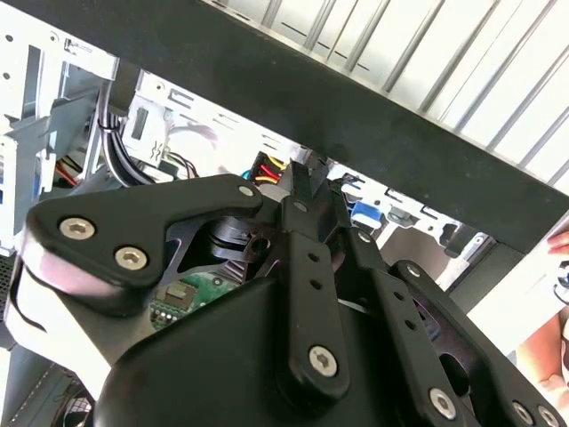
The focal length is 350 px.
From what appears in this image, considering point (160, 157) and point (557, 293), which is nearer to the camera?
point (160, 157)

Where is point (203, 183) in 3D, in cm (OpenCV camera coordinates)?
(-2.4, -0.8, 10.5)

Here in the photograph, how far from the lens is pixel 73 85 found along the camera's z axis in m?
0.180

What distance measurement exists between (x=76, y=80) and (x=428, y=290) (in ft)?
0.628

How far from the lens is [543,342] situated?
528 millimetres

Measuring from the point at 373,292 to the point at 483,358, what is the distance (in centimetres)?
3.2

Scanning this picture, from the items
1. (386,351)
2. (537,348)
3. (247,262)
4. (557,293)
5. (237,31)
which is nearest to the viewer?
(386,351)

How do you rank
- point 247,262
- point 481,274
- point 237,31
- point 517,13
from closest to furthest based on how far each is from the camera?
point 247,262 < point 237,31 < point 481,274 < point 517,13

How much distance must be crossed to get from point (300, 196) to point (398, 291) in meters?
0.048

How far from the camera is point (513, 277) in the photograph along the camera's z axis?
411mm

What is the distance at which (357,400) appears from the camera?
0.218 ft

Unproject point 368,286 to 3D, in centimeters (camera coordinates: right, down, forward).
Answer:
(2.4, 2.1, 10.0)

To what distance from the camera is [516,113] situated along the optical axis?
323 mm

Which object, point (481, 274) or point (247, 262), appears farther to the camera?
point (481, 274)

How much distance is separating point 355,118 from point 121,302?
0.415ft

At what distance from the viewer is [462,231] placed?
19.0 cm

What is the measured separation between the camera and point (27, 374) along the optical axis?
344 millimetres

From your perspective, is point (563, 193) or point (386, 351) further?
point (563, 193)

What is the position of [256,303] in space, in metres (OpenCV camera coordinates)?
(-0.006, 0.020, 0.077)

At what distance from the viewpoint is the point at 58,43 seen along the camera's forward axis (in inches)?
5.98

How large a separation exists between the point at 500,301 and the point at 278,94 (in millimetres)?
415

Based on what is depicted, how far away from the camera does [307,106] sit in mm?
157

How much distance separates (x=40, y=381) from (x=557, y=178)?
588mm
